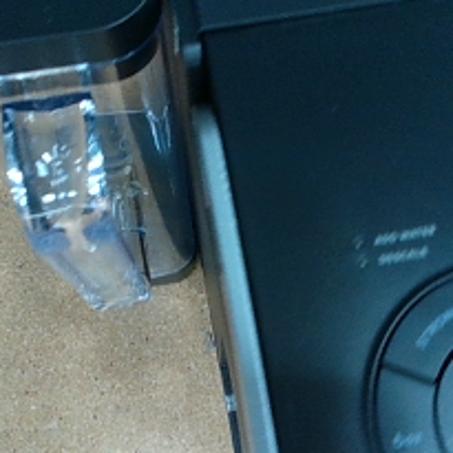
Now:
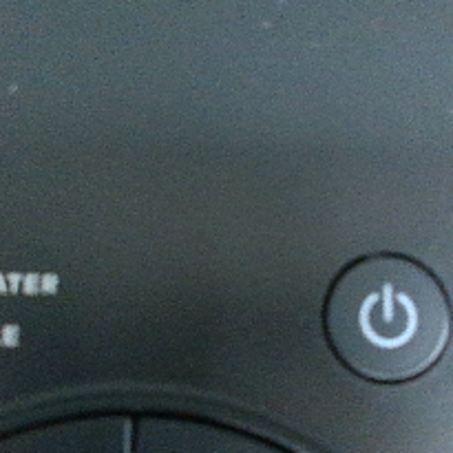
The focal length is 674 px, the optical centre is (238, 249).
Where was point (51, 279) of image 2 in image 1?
[434, 226]
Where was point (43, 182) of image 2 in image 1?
[417, 192]
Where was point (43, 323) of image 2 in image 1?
[435, 244]
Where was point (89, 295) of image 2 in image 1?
[448, 230]
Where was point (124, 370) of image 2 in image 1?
out of view
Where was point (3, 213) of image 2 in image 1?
[407, 207]
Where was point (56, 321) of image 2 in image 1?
[439, 242]
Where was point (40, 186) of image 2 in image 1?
[417, 194]
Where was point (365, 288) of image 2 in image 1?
out of view
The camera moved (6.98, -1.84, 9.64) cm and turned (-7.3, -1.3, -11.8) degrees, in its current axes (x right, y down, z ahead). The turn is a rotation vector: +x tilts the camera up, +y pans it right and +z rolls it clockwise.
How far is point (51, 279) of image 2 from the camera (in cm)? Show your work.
In image 1: (434, 226)
Lens distortion: small
With the camera's turn undone = (434, 226) rotated by (7.3, 1.3, 11.8) degrees = (462, 182)
Disparity in x = 462 - 51 = 411 px
Pixels from centre = 462 - 238 = 224 px
Depth = (focal length * move right - pixels from centre * move ahead) / disparity = (674 * 6.98 - 224 * 9.64) / 411 = (4704.52 - 2159.36) / 411 = 2545.16 / 411 = 6.2 cm
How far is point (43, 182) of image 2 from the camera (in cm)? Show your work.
In image 1: (417, 192)
Lens distortion: small
With the camera's turn undone = (417, 192) rotated by (7.3, 1.3, 11.8) degrees = (453, 145)
Disparity in x = 453 - 43 = 410 px
Pixels from centre = 453 - 238 = 215 px
Depth = (focal length * move right - pixels from centre * move ahead) / disparity = (674 * 6.98 - 215 * 9.64) / 410 = (4704.52 - 2072.6) / 410 = 2631.92 / 410 = 6.4 cm
